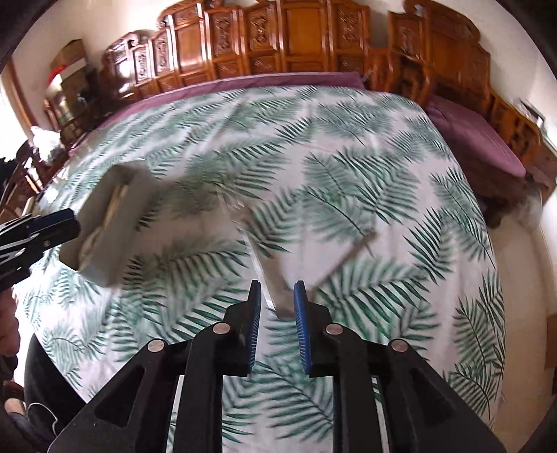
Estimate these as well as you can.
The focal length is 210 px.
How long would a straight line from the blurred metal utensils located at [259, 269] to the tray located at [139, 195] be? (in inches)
8.7 inches
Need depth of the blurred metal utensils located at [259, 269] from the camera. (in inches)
8.8 inches
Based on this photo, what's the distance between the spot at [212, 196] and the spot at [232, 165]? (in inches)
2.6 inches
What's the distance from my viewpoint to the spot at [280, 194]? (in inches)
10.9 inches
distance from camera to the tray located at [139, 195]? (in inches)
10.9 inches
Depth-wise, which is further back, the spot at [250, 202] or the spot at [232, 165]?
the spot at [232, 165]
